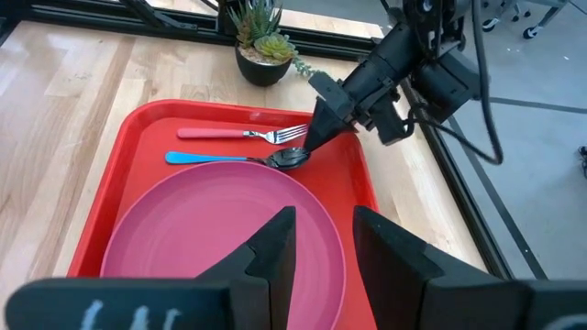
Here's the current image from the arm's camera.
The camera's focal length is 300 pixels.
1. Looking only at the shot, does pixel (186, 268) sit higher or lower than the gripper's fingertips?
lower
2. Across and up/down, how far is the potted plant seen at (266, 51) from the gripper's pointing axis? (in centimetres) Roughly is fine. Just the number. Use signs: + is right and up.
-6, 6
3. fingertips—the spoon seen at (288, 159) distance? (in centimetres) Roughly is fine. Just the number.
32
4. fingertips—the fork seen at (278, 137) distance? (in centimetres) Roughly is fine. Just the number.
36
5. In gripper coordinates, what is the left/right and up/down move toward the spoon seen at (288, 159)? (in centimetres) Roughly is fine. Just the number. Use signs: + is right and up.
-2, -8
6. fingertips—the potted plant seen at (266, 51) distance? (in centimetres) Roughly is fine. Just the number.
43
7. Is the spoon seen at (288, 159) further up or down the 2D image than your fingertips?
up
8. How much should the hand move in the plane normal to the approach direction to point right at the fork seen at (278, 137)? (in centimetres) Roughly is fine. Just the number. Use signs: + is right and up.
-4, -6
